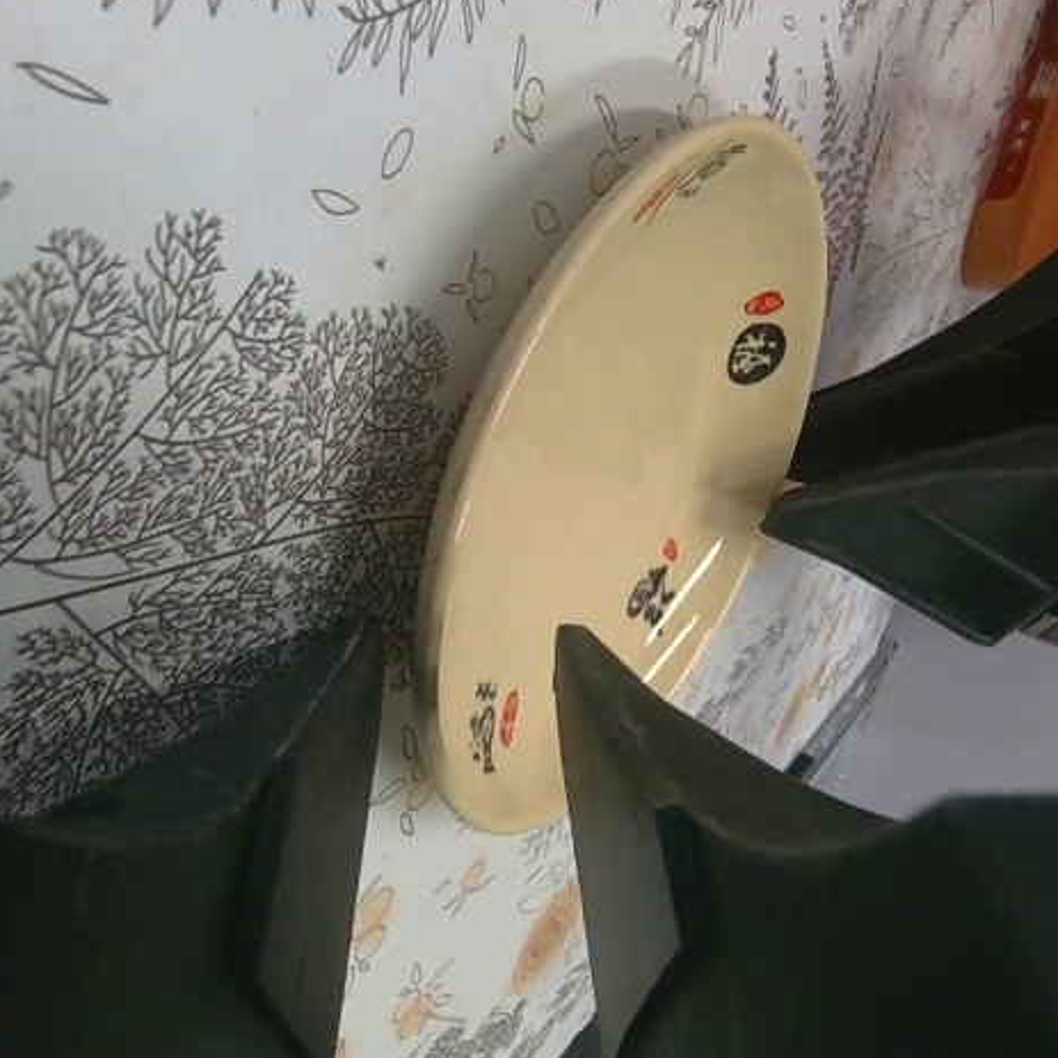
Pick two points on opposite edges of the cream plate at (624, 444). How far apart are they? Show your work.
True size ≈ 13.8 cm
Opposite edges: (470, 820), (761, 120)
Size in pixels = sqrt((761 - 470)^2 + (820 - 120)^2) = 758 px
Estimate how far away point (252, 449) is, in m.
0.118
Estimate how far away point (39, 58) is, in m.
0.080
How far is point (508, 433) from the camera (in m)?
0.157
